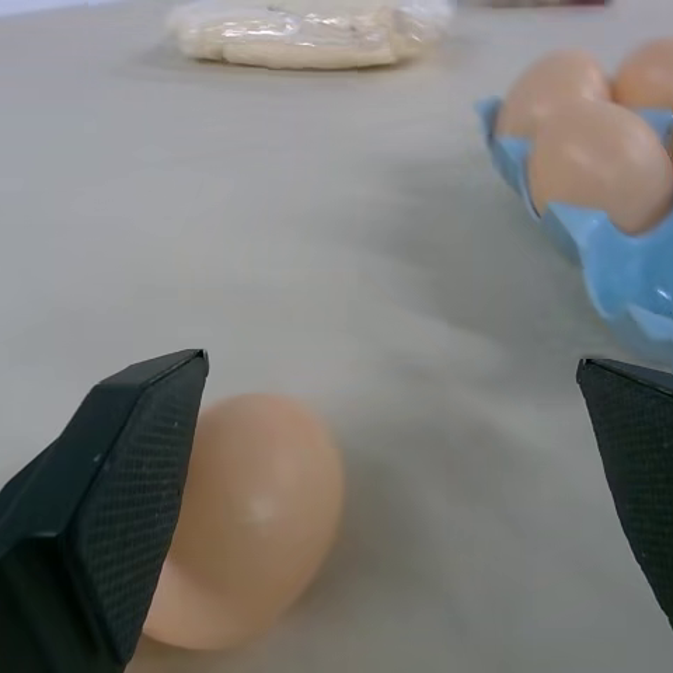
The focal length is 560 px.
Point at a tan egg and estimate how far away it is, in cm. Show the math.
Pixel: (599, 157)
Edge pixels: (594, 208), (618, 106)
Span in the image = √((618 - 594)² + (208 - 106)²) = 105 px
Actual span ≈ 3.2 cm
Distance from the camera = focal length · actual span / span in the image = 560 · 3.2 / 105 = 17.1 cm
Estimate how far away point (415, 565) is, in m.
0.108
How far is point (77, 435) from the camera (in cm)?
6.6
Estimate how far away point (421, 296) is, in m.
0.183
